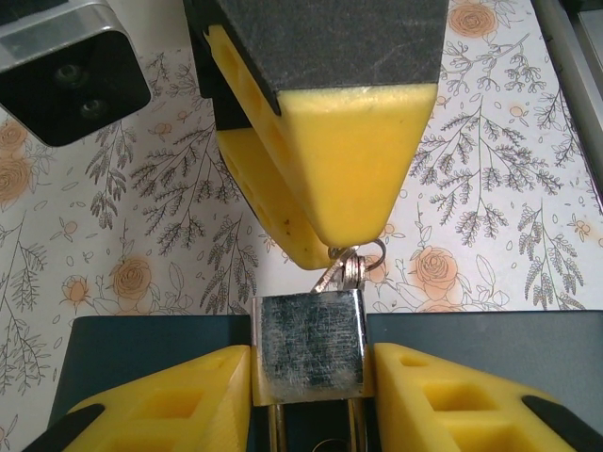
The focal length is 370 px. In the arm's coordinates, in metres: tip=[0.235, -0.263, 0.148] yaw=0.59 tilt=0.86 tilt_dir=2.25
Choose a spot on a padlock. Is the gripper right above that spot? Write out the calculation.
Padlock: at (306, 342)
Going straight down, the gripper lands at: (311, 360)
Gap right in the picture: about -0.001 m
Gap up in the picture: about 0.004 m
Picture right, in the arm's axes = (cos(yaw), sin(yaw)) = (cos(0.59), sin(0.59)) = (0.831, 0.556)
Picture up, in the arm's axes = (-sin(yaw), cos(yaw)) = (-0.556, 0.831)
Move = gap right * picture right + gap up * picture up = -0.001 * (0.831, 0.556) + 0.004 * (-0.556, 0.831) = (-0.003, 0.003) m
Target = tip + move = (0.235, -0.263) + (-0.003, 0.003) = (0.232, -0.260) m
Length of the move = sqrt((-0.003)^2 + 0.003^2) = 0.004 m
Lined up (within 0.02 m)? 0.004 < 0.02, so yes
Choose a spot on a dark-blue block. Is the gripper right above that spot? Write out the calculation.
Dark-blue block: at (142, 349)
Going straight down, the gripper lands at: (311, 360)
Gap right in the picture: about -0.050 m
Gap up in the picture: about 0.004 m
Picture right, in the arm's axes = (cos(yaw), sin(yaw)) = (cos(0.59), sin(0.59)) = (0.831, 0.556)
Picture up, in the arm's axes = (-sin(yaw), cos(yaw)) = (-0.556, 0.831)
Move = gap right * picture right + gap up * picture up = -0.050 * (0.831, 0.556) + 0.004 * (-0.556, 0.831) = (-0.044, -0.024) m
Target = tip + move = (0.235, -0.263) + (-0.044, -0.024) = (0.191, -0.287) m
Length of the move = sqrt((-0.044)^2 + (-0.024)^2) = 0.050 m
Lined up (within 0.02 m)? 0.050 >= 0.02, so no
